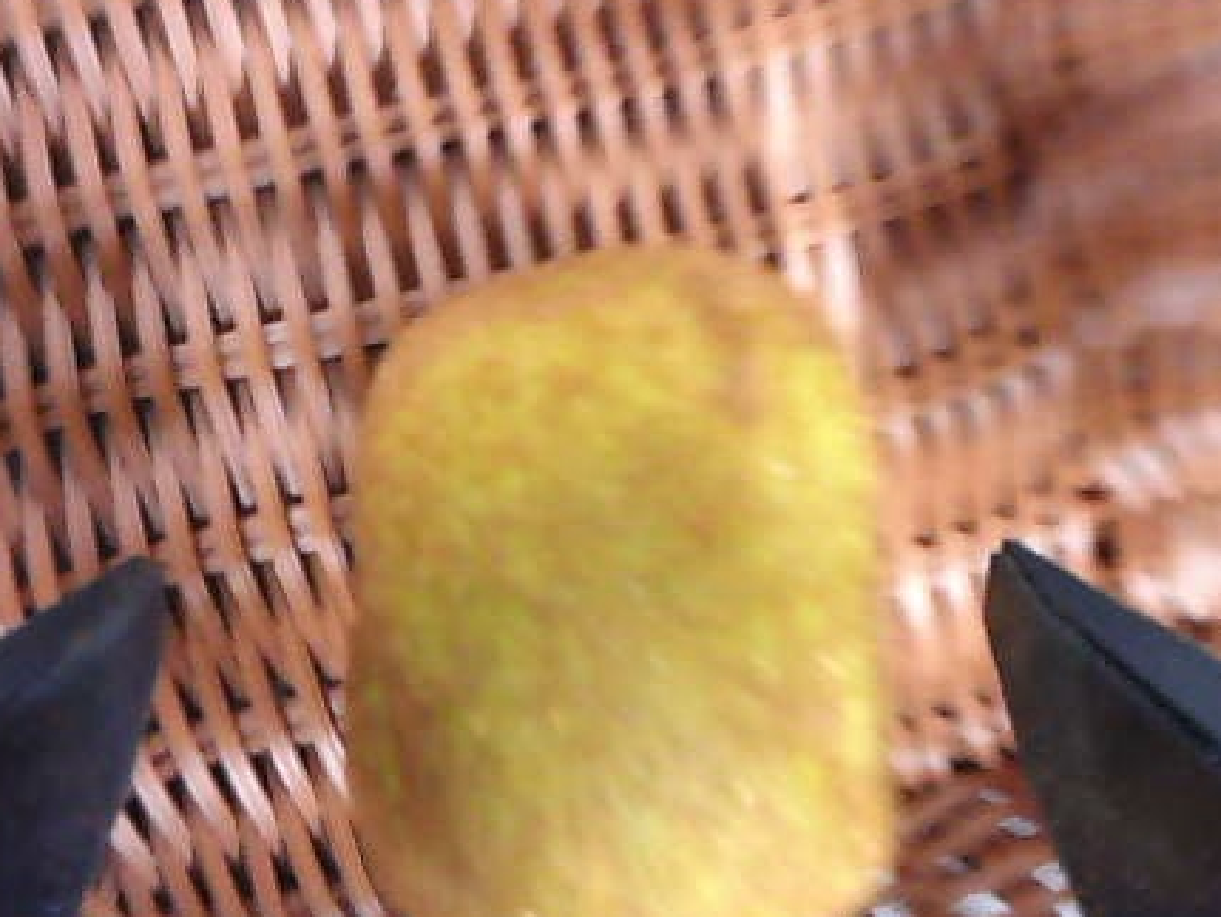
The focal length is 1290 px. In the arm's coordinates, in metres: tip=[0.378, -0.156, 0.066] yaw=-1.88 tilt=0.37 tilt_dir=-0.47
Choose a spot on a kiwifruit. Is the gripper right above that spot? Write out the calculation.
Kiwifruit: at (617, 589)
Where the gripper would land: (592, 586)
Error right in the picture ≈ 0.001 m
Error up in the picture ≈ 0.004 m
Picture right, in the arm's axes = (cos(yaw), sin(yaw)) = (cos(-1.88), sin(-1.88)) = (-0.304, -0.953)
Picture up, in the arm's axes = (-sin(yaw), cos(yaw)) = (0.953, -0.304)
Move = error right × picture right + error up × picture up = 0.001 × (-0.304, -0.953) + 0.004 × (0.953, -0.304) = (0.004, -0.002) m
Target = tip + move = (0.378, -0.156) + (0.004, -0.002) = (0.382, -0.158) m
Length of the move = √(0.004² + (-0.002)²) = 0.004 m
Lined up (within 0.02 m)? 0.004 < 0.02, so yes
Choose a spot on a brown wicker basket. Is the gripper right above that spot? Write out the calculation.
Brown wicker basket: at (78, 21)
Where the gripper would land: (592, 586)
Error right in the picture ≈ -0.057 m
Error up in the picture ≈ 0.060 m
Picture right, in the arm's axes = (cos(yaw), sin(yaw)) = (cos(-1.88), sin(-1.88)) = (-0.304, -0.953)
Picture up, in the arm's axes = (-sin(yaw), cos(yaw)) = (0.953, -0.304)
Move = error right × picture right + error up × picture up = -0.057 × (-0.304, -0.953) + 0.060 × (0.953, -0.304) = (0.075, 0.036) m
Target = tip + move = (0.378, -0.156) + (0.075, 0.036) = (0.453, -0.120) m
Length of the move = √(0.075² + 0.036²) = 0.083 m
Lined up (within 0.02 m)? 0.083 ≥ 0.02, so no
